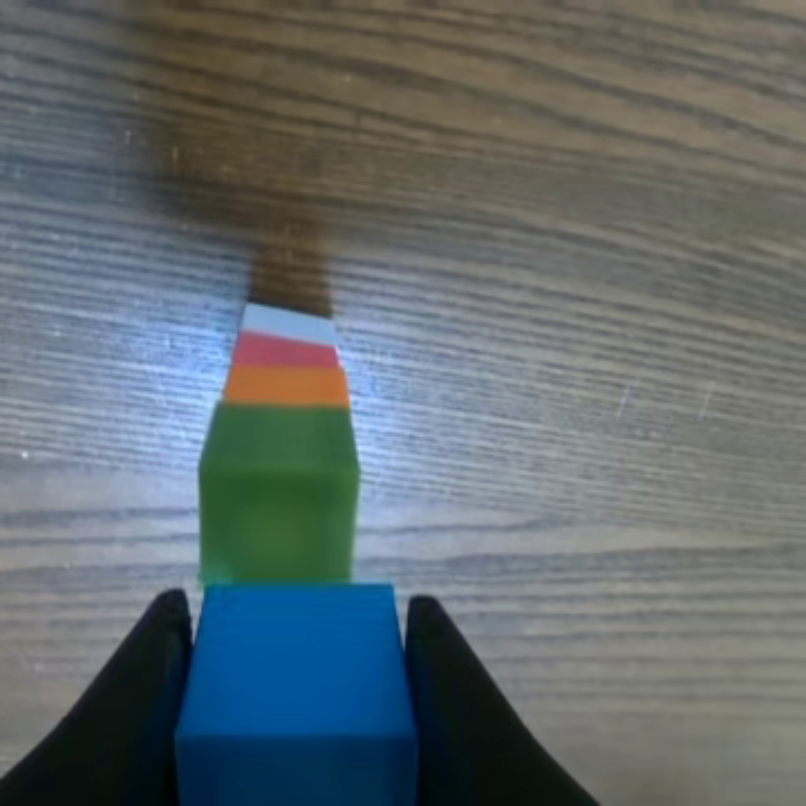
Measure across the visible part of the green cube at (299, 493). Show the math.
Actual size ≈ 2.6 cm
Edge pixels: (200, 493), (357, 493)
Size in the image = 357 − 200 = 157 px
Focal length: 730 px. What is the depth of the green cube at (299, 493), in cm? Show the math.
Depth = focal length × actual size / size in the image = 730 × 2.6 / 157 = 12.1 cm
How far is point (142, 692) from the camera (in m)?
0.070
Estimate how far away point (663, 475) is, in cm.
23.5
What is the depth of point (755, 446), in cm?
23.2
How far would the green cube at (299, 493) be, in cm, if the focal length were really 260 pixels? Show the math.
Depth = focal length × actual size / size in the image = 260 × 2.6 / 157 = 4.3 cm
